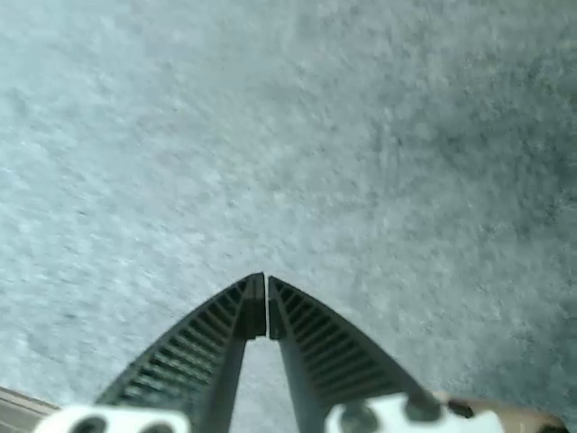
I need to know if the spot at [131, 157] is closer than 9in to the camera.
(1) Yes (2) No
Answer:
(2)
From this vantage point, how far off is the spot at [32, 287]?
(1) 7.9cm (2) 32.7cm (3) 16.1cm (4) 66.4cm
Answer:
(2)
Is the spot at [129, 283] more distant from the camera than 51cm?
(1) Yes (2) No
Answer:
(2)
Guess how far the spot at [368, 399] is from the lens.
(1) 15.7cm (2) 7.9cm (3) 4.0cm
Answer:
(2)
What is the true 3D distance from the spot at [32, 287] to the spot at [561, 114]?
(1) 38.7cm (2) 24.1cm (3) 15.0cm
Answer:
(1)
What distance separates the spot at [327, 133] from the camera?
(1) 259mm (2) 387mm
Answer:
(1)
